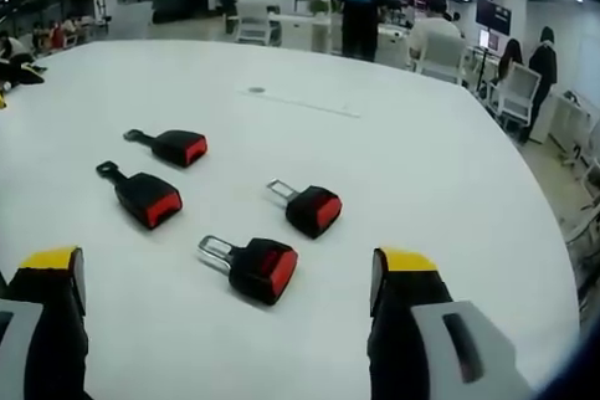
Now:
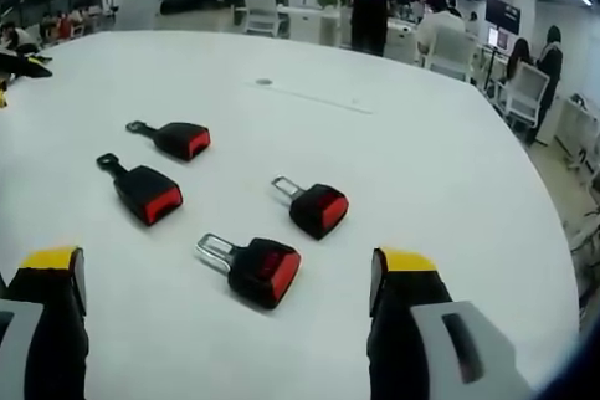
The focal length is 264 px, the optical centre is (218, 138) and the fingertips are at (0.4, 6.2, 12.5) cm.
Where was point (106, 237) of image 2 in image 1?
[107, 241]
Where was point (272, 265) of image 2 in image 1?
[271, 263]
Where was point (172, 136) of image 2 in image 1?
[169, 143]
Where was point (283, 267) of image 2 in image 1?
[281, 265]
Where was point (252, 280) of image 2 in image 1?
[252, 278]
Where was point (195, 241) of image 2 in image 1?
[196, 243]
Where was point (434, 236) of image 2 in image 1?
[427, 235]
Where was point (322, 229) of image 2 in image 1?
[317, 228]
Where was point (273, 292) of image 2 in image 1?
[273, 289]
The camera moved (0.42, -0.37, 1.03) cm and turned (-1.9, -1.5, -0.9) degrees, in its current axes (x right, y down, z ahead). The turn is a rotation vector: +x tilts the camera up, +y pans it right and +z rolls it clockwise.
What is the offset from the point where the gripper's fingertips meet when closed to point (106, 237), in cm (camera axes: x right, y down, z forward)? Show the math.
Same point in image 1: (107, 241)
Lens distortion: too large to triangulate
Depth by eye ~ 24.0 cm
Right of the camera ~ -11.6 cm
Down from the camera ~ 10.2 cm
Offset = (right, down, depth) - fingertips = (-11.6, 10.2, 24.0) - (0.4, 6.2, 12.5) = (-12.0, 4.0, 11.5) cm
Between the fingers? no
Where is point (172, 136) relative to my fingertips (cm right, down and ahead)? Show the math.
Same point in image 1: (169, 143)
Lens distortion: small
With the camera's turn undone = (169, 143) rotated by (1.9, 1.5, 0.9) degrees = (176, 134)
Parallax in x = 176 - 172 = 4 px, too small to triangulate
Depth by eye ~ 35.5 cm
Right of the camera ~ -6.3 cm
Down from the camera ~ -0.4 cm
Offset = (right, down, depth) - fingertips = (-6.3, -0.4, 35.5) - (0.4, 6.2, 12.5) = (-6.7, -6.6, 23.0) cm
Between the fingers? no
